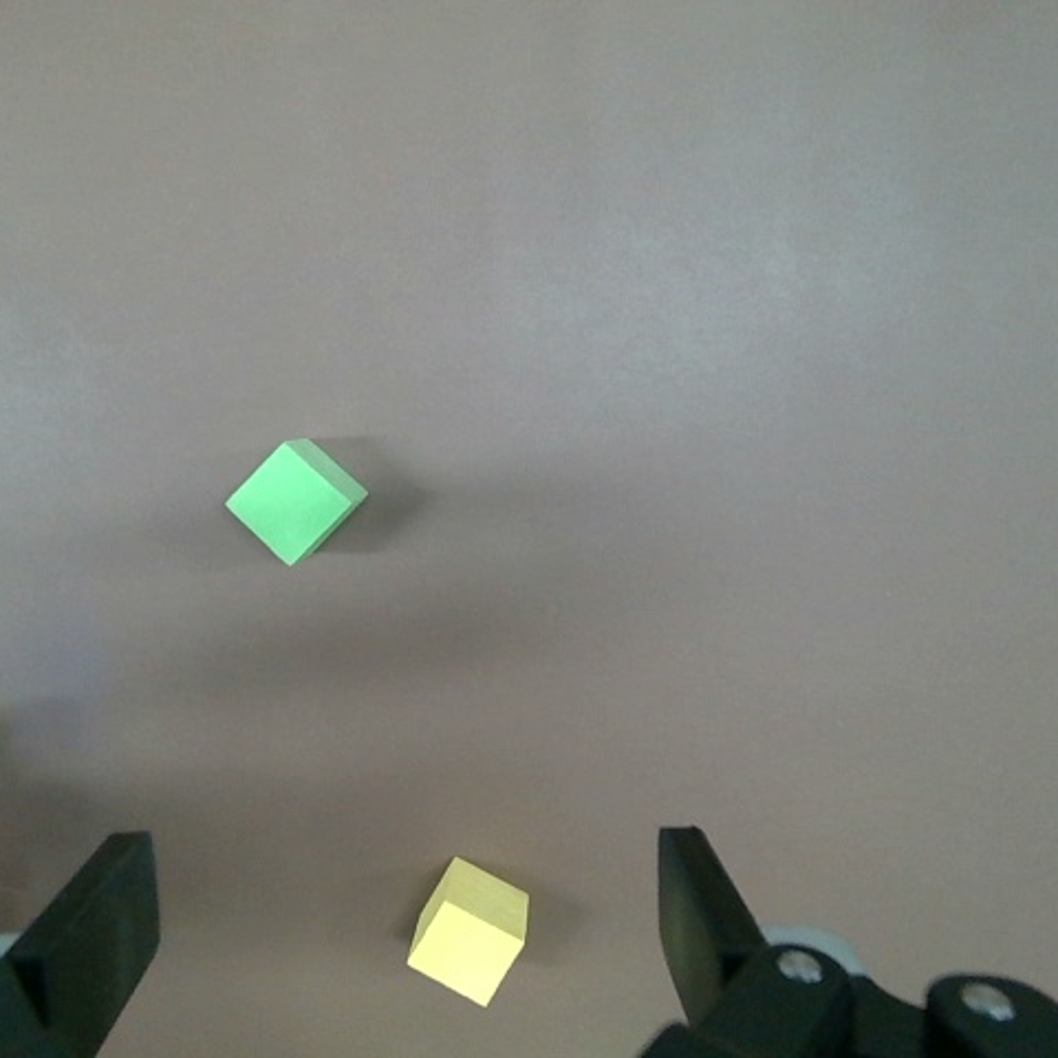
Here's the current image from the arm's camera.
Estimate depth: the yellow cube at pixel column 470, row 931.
The camera is 0.591 meters from the yellow cube at pixel column 470, row 931.
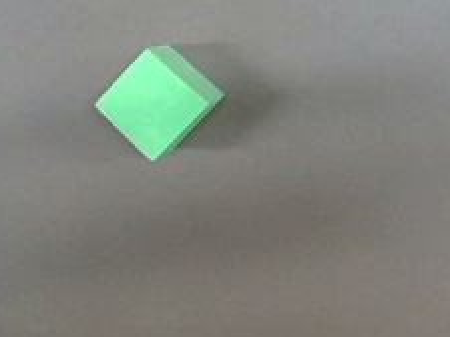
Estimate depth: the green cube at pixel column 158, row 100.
The camera is 0.542 meters from the green cube at pixel column 158, row 100.
